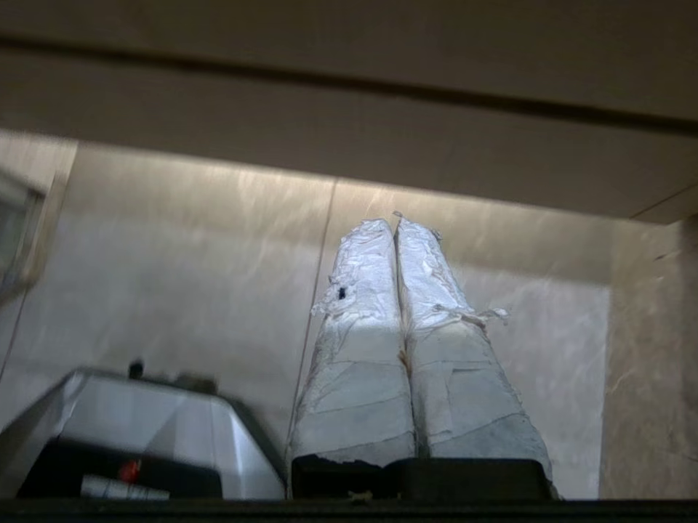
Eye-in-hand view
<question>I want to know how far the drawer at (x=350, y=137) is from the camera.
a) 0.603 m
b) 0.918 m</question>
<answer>a</answer>
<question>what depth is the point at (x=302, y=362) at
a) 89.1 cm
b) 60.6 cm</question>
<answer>a</answer>
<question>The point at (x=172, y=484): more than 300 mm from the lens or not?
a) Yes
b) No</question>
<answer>a</answer>
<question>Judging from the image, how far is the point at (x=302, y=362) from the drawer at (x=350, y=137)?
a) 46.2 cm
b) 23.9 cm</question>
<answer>a</answer>
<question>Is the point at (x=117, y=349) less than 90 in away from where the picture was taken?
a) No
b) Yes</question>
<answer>b</answer>
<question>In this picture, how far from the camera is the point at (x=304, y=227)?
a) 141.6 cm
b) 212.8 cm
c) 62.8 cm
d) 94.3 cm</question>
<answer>d</answer>
